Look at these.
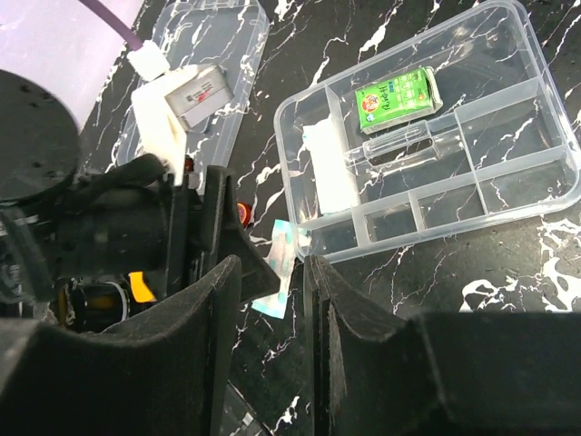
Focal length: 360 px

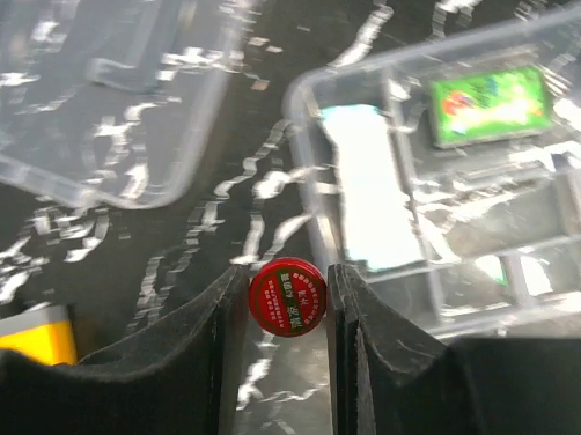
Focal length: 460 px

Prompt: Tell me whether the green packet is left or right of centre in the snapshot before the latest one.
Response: right

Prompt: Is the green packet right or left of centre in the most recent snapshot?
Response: right

